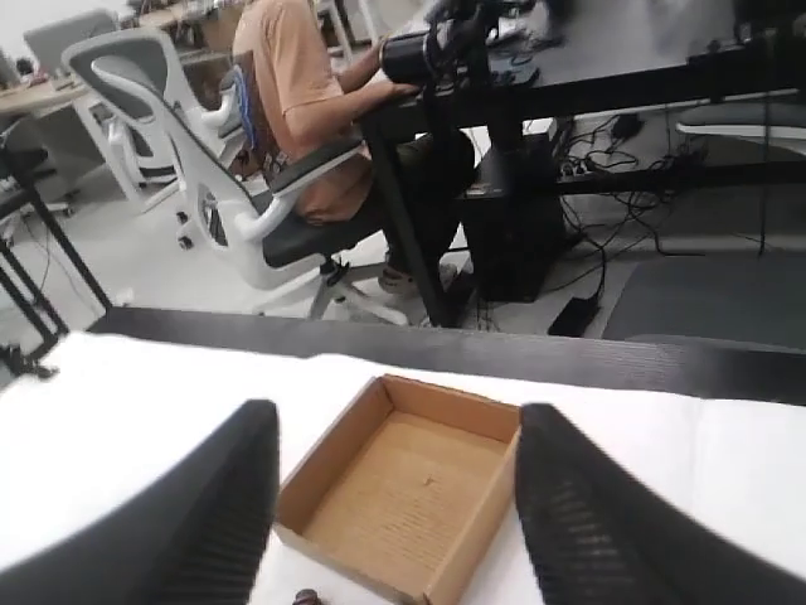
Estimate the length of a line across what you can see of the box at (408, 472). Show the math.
True size ≈ 16.5 cm
Edge pixels: (351, 579), (453, 391)
Size in the image = √((453 - 351)² + (579 - 391)²) = 214 px
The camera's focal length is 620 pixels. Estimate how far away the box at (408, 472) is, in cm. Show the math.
Distance from the camera = focal length · true size / size in the image = 620 · 16.5 / 214 = 47.8 cm
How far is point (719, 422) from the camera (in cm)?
47.7
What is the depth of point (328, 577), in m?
0.455
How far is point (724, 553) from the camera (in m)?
0.071
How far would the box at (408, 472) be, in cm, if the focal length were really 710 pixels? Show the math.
Distance from the camera = focal length · true size / size in the image = 710 · 16.5 / 214 = 54.7 cm
